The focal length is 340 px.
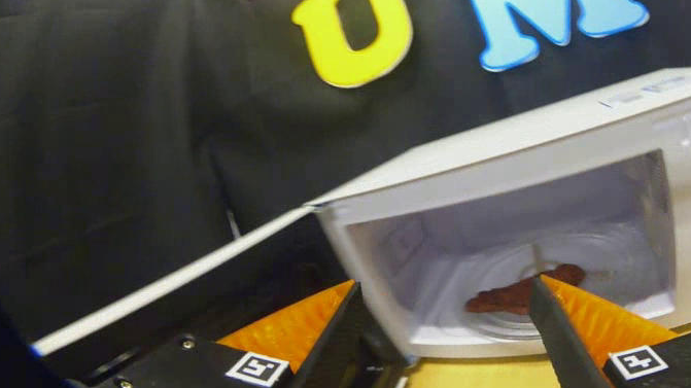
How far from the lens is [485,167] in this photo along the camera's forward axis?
19.9cm

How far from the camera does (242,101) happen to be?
90.7cm

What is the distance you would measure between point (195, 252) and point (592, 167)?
3.271 feet

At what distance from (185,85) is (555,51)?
1037 millimetres

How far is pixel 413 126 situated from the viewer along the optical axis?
66.9 cm

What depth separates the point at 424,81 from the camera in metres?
0.627

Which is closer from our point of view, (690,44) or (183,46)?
(690,44)

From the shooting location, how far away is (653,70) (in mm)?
361

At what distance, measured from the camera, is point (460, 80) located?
1.918ft

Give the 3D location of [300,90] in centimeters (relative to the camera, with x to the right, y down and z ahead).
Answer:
(-12.3, -28.5, 79.7)

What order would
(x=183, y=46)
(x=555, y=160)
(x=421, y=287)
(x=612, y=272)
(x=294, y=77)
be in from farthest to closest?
1. (x=183, y=46)
2. (x=294, y=77)
3. (x=421, y=287)
4. (x=612, y=272)
5. (x=555, y=160)

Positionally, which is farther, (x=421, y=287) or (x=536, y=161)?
(x=421, y=287)

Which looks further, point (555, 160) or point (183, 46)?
point (183, 46)

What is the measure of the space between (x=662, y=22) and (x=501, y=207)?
502 millimetres

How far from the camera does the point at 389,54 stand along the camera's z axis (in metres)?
0.652

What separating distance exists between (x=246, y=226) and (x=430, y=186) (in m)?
0.896

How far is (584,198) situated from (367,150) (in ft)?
1.564

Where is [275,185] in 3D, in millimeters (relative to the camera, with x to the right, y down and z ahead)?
(-197, -22, 931)

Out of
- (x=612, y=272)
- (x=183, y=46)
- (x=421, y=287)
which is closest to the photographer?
(x=612, y=272)

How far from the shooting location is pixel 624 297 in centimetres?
21.9

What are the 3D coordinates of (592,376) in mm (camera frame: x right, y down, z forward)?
(59, 62, 61)

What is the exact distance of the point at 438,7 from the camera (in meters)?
0.561

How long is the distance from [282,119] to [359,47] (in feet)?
0.958
